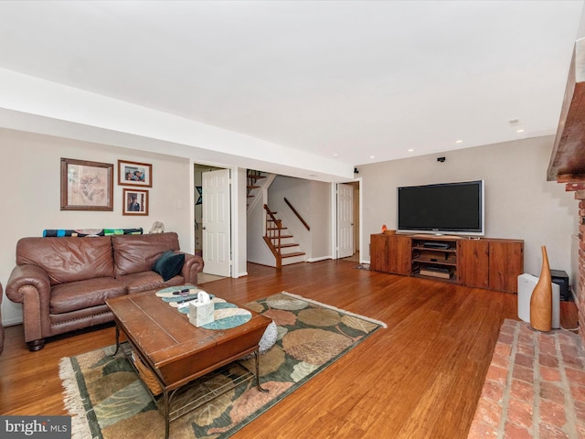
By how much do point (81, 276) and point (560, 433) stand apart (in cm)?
395

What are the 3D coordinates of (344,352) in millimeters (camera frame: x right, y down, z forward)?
(433, 1116, 2221)

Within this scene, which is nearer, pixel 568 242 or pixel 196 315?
pixel 196 315

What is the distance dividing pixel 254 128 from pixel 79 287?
259 centimetres

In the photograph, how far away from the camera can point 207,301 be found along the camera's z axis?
175cm

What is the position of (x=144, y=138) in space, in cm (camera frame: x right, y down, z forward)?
(-157, -86, 282)

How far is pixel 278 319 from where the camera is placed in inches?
114

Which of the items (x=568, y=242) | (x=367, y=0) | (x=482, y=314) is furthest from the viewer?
(x=568, y=242)

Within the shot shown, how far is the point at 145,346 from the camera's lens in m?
1.44

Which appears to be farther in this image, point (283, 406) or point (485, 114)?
point (485, 114)

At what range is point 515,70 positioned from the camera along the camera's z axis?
6.89ft

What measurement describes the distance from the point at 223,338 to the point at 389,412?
1081mm

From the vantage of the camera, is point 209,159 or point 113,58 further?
point 209,159

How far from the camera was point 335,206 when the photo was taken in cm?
665

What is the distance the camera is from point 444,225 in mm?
4582

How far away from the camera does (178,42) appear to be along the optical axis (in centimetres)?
175

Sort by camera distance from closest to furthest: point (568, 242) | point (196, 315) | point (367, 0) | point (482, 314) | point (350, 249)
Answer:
point (367, 0), point (196, 315), point (482, 314), point (568, 242), point (350, 249)

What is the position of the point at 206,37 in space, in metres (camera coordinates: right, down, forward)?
(-0.55, -1.16, 1.70)

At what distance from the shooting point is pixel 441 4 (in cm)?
144

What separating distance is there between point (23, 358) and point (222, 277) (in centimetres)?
287

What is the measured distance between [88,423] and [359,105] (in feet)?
10.6

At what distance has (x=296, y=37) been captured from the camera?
5.54ft

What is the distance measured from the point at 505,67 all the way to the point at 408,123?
1258 millimetres
